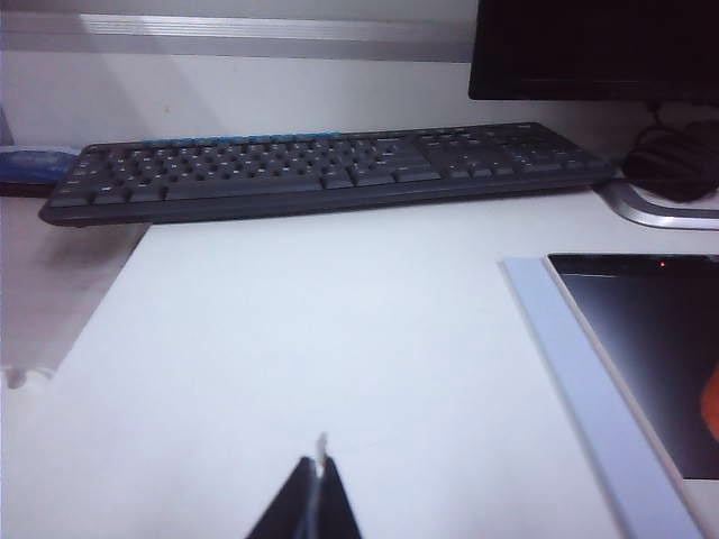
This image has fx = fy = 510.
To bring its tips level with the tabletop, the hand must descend 9.2 cm.
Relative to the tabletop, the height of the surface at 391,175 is 2.2 cm.
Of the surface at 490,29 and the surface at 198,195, the surface at 198,195 is lower.
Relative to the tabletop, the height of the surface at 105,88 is 3.7 cm.
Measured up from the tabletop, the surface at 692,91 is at 8.6 cm.
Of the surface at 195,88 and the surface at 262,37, the surface at 262,37 is higher.
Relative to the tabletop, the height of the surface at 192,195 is 1.9 cm.
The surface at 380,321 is 0.0 cm above the tabletop.
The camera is 17.6 cm above the tabletop.
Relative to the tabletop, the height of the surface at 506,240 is 0.0 cm.
